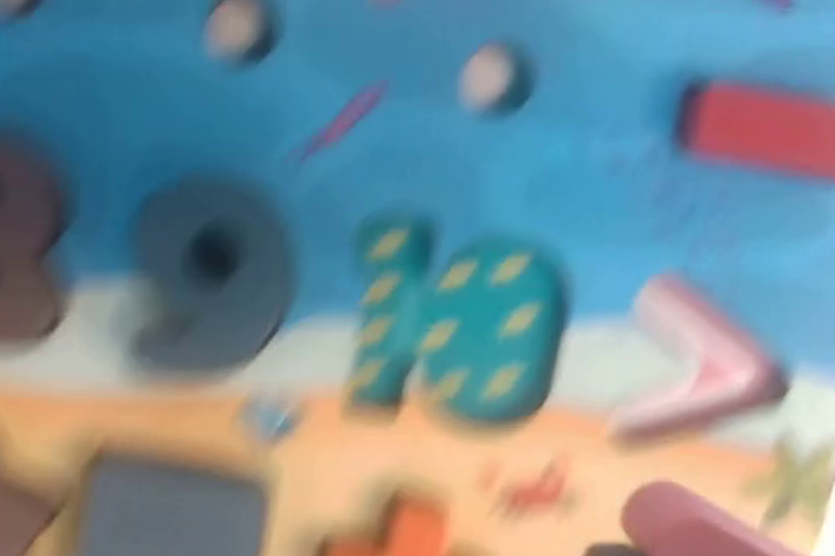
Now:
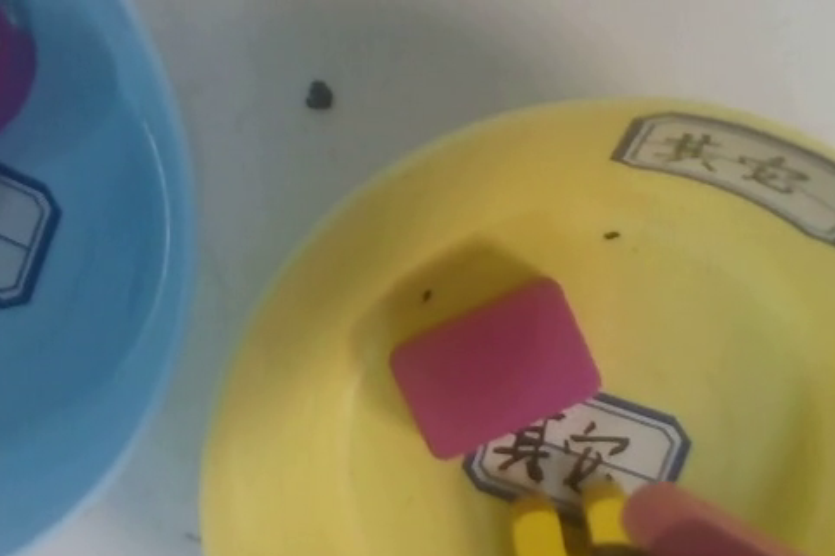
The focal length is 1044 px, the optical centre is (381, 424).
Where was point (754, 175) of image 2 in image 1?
out of view
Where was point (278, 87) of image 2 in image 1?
out of view
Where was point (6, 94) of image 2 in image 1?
out of view
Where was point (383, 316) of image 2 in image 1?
out of view
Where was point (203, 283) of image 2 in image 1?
out of view
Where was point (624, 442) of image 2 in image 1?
out of view
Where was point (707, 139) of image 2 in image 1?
out of view
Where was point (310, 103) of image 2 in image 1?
out of view
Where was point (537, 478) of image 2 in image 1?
out of view
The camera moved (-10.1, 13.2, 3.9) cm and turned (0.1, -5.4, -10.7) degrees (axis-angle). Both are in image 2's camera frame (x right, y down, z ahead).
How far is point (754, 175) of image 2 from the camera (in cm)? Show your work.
Match in image 1: out of view, so can't triangulate
Depth ≈ 15.6 cm
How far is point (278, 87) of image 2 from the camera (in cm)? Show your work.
Match in image 1: out of view, so can't triangulate
Depth ≈ 19.0 cm
